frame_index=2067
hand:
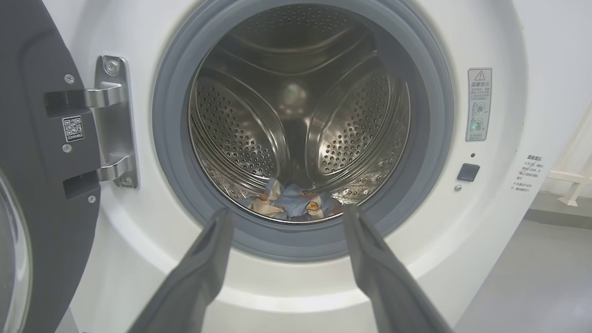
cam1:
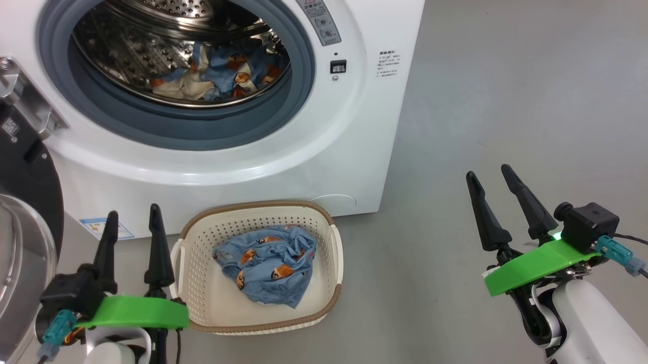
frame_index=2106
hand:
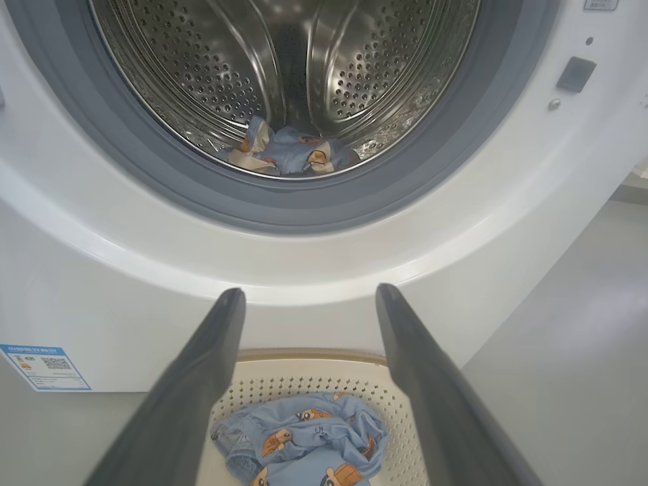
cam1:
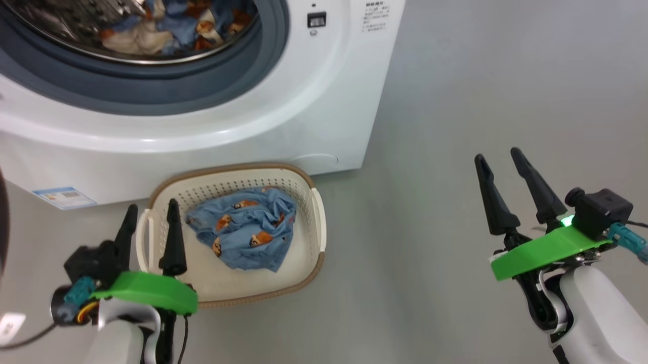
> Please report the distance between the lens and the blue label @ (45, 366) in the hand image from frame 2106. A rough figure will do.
Approximately 14in.
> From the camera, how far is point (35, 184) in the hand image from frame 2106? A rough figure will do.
It's about 9in away.
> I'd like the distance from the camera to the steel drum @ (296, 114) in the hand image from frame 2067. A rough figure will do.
Somewhere near 25in.
